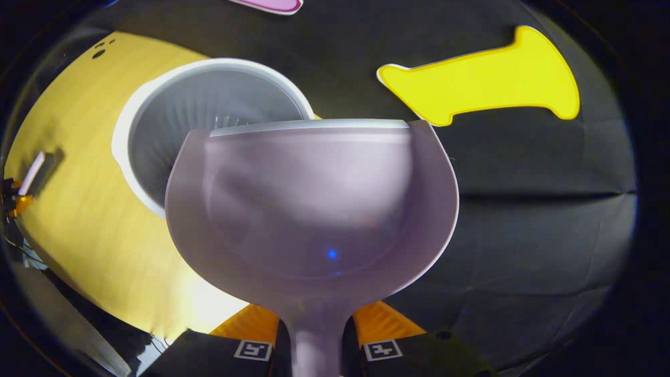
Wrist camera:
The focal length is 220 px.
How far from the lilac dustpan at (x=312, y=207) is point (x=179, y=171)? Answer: 112 millimeters.
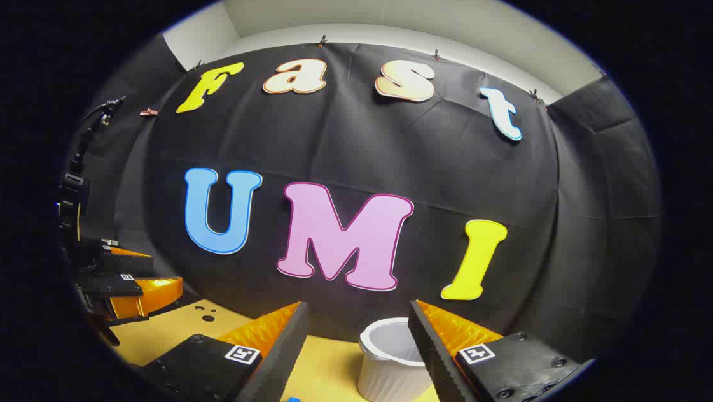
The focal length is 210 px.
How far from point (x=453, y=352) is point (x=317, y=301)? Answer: 621 millimeters.
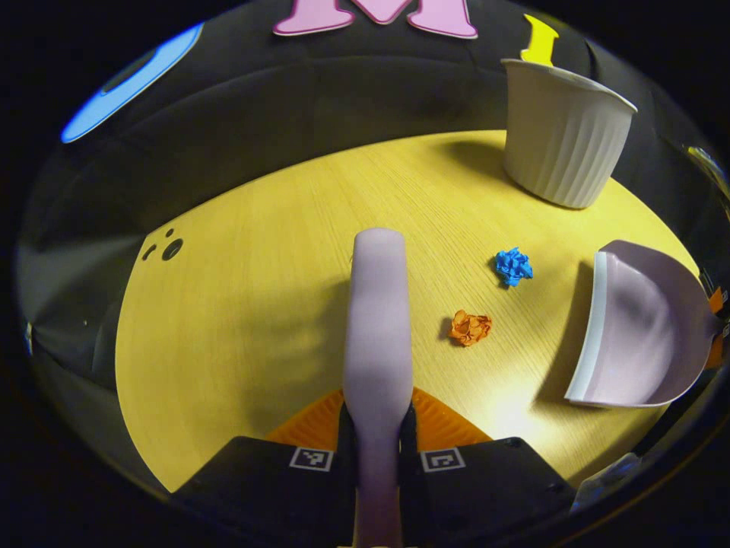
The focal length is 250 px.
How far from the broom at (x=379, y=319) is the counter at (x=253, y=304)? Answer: 184 millimeters.
